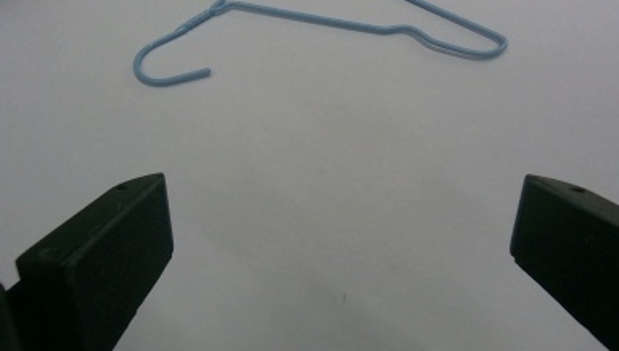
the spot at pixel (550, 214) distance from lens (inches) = 3.1
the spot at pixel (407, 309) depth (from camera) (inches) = 6.6
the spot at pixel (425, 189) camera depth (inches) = 7.9
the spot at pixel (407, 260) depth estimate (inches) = 7.1
